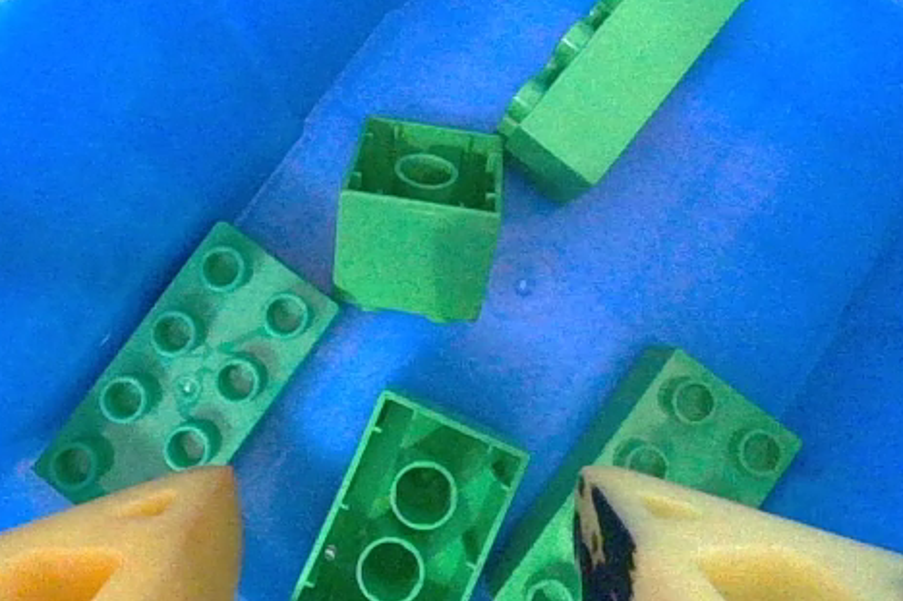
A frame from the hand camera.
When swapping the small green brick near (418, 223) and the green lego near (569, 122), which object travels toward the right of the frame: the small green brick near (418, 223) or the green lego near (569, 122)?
the small green brick
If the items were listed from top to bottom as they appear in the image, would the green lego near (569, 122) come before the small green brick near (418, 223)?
yes
